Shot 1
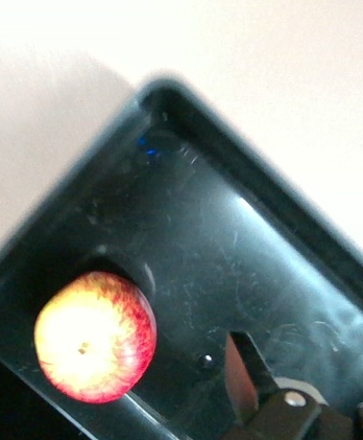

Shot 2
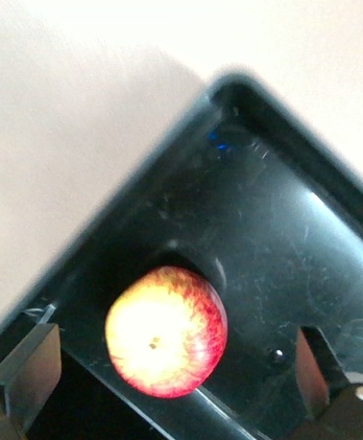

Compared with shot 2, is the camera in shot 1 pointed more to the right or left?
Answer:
right
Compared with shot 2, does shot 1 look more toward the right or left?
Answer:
right
